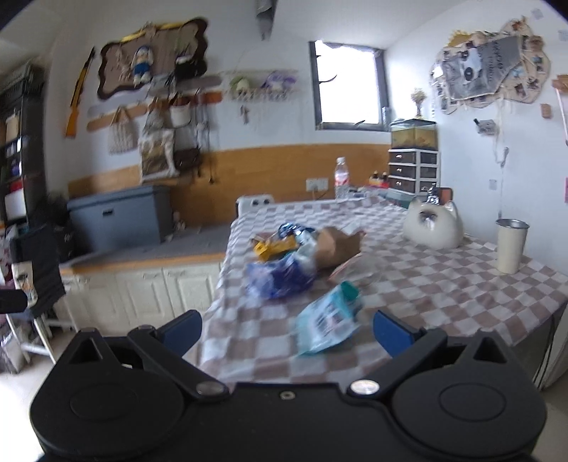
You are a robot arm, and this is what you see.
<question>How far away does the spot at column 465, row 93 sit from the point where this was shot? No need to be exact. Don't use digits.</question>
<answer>One hundred three centimetres.</answer>
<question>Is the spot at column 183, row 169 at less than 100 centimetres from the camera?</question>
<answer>Nope.</answer>
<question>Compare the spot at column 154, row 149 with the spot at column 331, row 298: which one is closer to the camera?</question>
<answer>The spot at column 331, row 298.</answer>
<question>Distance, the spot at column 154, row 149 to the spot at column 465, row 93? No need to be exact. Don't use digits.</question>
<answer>Two hundred centimetres.</answer>
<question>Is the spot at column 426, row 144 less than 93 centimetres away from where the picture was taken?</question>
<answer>Nope.</answer>
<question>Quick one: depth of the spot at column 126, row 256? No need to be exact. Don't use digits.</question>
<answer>One hundred thirty-eight centimetres.</answer>
